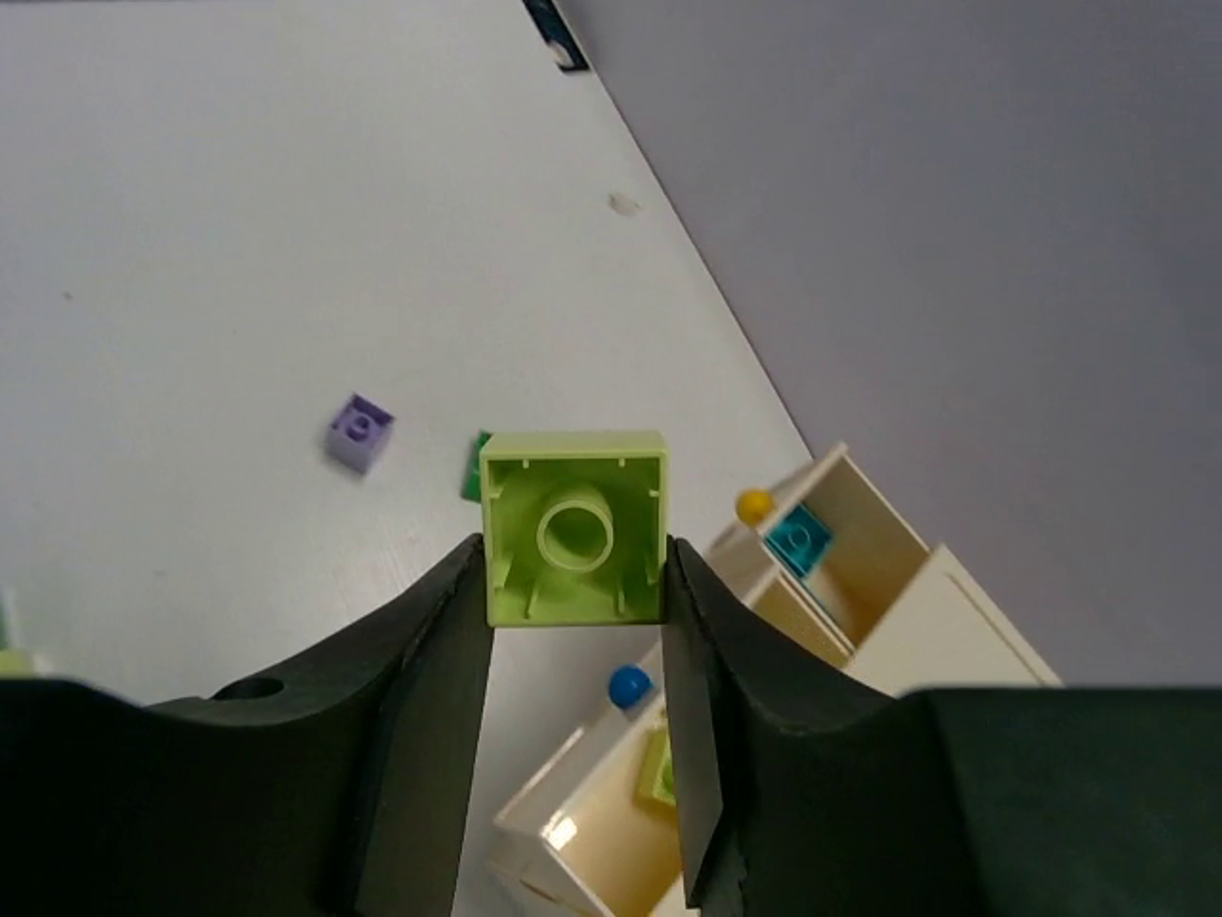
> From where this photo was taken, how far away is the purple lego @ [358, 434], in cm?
Maybe 48.4 centimetres.
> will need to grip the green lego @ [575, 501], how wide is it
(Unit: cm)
Around 3.4 centimetres, I'd say.
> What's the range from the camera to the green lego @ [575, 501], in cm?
The green lego @ [575, 501] sits about 13.4 centimetres away.
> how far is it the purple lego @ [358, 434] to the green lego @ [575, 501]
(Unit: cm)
Best guess: 38.5 centimetres.
